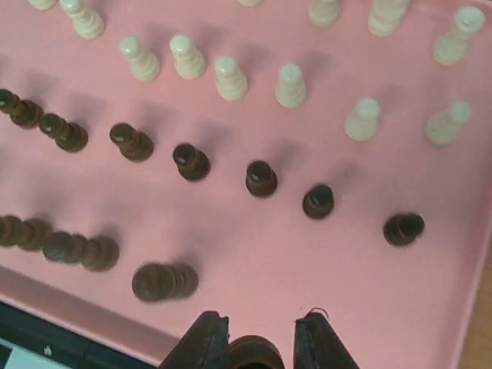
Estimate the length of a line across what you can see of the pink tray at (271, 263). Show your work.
True span: about 18.8 cm
Edges: (144, 359), (237, 3)
Span in the image = sqrt((237 - 144)^2 + (359 - 3)^2) = 368 px
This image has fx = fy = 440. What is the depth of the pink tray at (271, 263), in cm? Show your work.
Depth = focal length * true span / span in the image = 440 * 18.8 / 368 = 22.5 cm
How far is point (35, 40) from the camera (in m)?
0.25
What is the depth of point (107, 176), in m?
0.23
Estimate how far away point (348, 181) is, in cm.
21.9
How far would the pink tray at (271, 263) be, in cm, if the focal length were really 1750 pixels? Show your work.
Depth = focal length * true span / span in the image = 1750 * 18.8 / 368 = 89.4 cm
